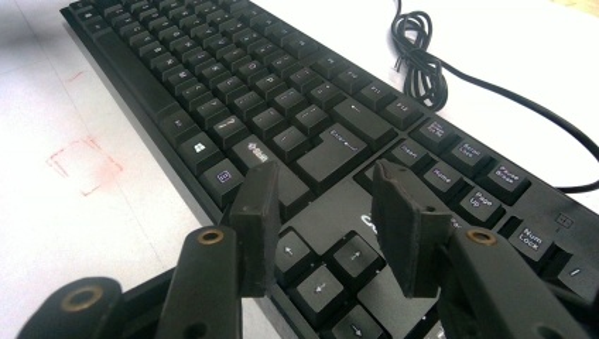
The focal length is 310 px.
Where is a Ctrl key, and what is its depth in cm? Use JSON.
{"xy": [221, 180], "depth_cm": 14.5}
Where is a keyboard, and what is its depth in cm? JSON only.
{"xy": [243, 96], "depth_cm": 17.7}
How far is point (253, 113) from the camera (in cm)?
17.2
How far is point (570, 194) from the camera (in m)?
0.161
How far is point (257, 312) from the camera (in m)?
0.127
